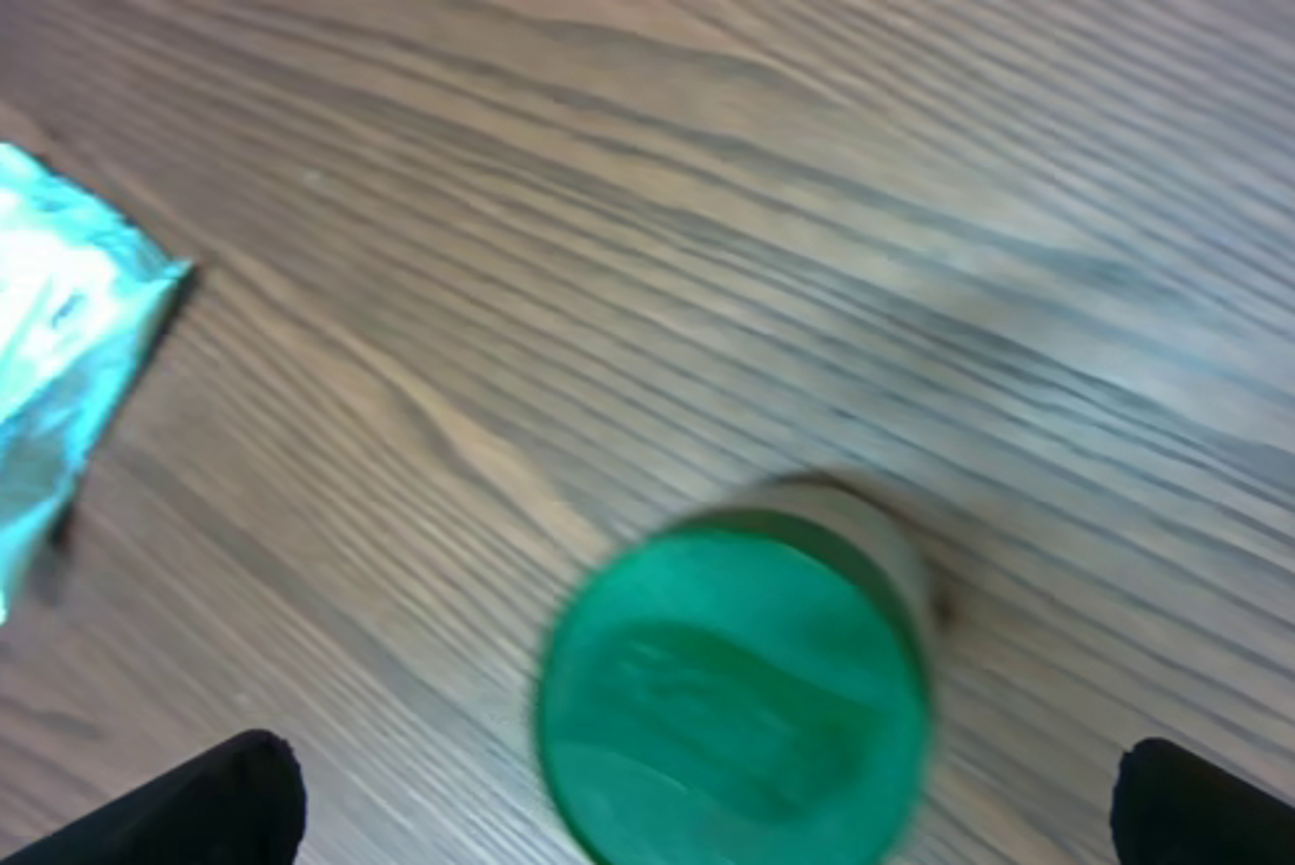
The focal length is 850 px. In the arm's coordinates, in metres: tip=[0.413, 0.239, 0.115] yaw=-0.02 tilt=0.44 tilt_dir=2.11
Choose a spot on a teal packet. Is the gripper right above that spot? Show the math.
Teal packet: at (32, 283)
Going straight down, the gripper lands at: (770, 679)
Offset right in the picture ≈ -0.234 m
Offset up in the picture ≈ 0.077 m
Picture right, in the arm's axes = (cos(yaw), sin(yaw)) = (cos(-0.02), sin(-0.02)) = (1.000, -0.020)
Picture up, in the arm's axes = (-sin(yaw), cos(yaw)) = (0.020, 1.000)
Move = offset right × picture right + offset up × picture up = -0.234 × (1.000, -0.020) + 0.077 × (0.020, 1.000) = (-0.232, 0.082) m
Target = tip + move = (0.413, 0.239) + (-0.232, 0.082) = (0.181, 0.321) m
Length of the move = √((-0.232)² + 0.082²) = 0.246 m
Lined up (within 0.02 m)? 0.246 ≥ 0.02, so no
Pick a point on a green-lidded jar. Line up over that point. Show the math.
Green-lidded jar: at (734, 701)
Going straight down, the gripper lands at: (770, 679)
Offset right in the picture ≈ -0.005 m
Offset up in the picture ≈ -0.004 m
Picture right, in the arm's axes = (cos(yaw), sin(yaw)) = (cos(-0.02), sin(-0.02)) = (1.000, -0.020)
Picture up, in the arm's axes = (-sin(yaw), cos(yaw)) = (0.020, 1.000)
Move = offset right × picture right + offset up × picture up = -0.005 × (1.000, -0.020) + (-0.004) × (0.020, 1.000) = (-0.005, -0.004) m
Target = tip + move = (0.413, 0.239) + (-0.005, -0.004) = (0.408, 0.235) m
Length of the move = √((-0.005)² + (-0.004)²) = 0.006 m
Lined up already (within 0.02 m)? 0.006 < 0.02, so yes
